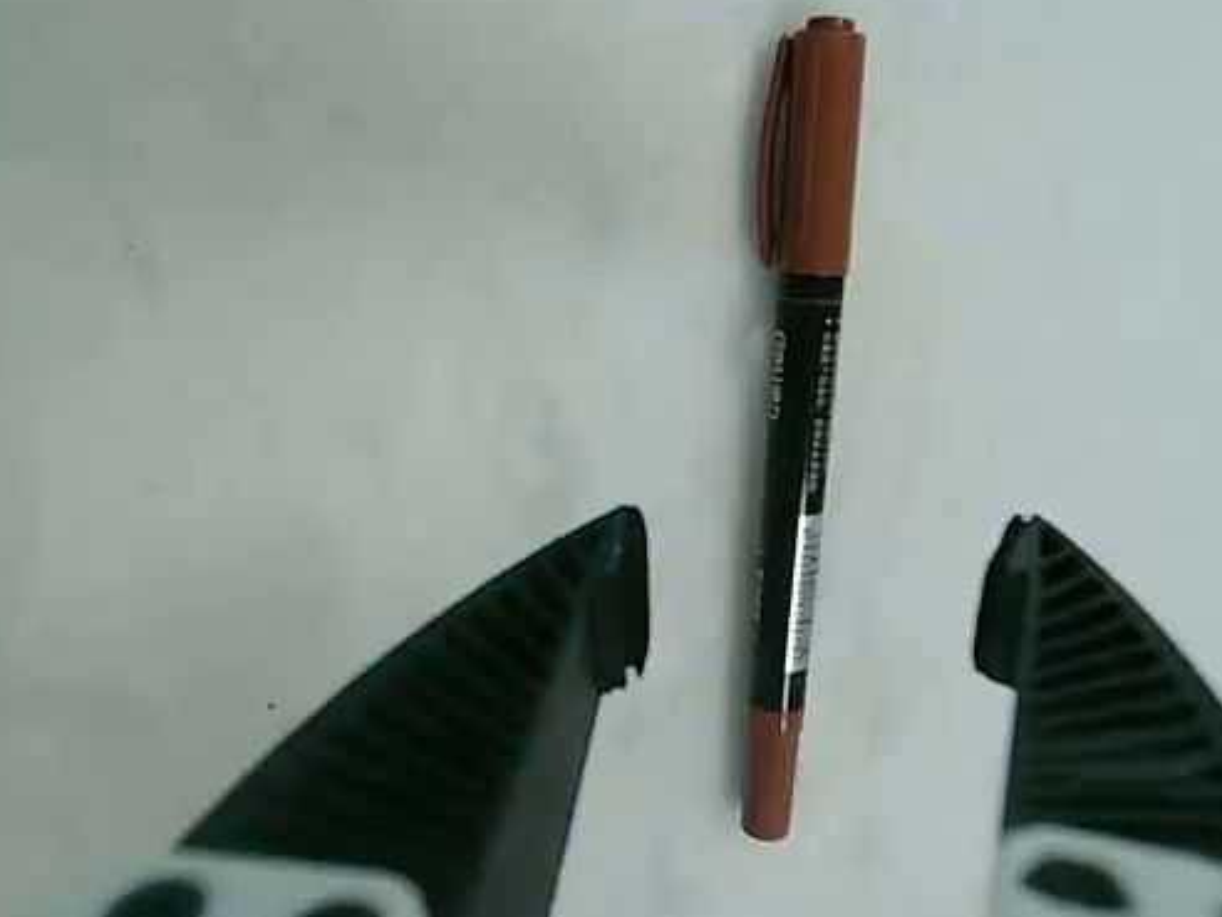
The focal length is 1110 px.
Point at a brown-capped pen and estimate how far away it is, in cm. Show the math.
Location: (794, 454)
Opposite edges: (752, 835), (819, 15)
Size in the image = sqrt((819 - 752)^2 + (835 - 15)^2) = 823 px
Physical size: about 15.0 cm
Depth = focal length * physical size / size in the image = 1110 * 15.0 / 823 = 20.2 cm
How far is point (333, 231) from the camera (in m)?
0.19
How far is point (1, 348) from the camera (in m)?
0.18
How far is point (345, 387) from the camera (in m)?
0.19
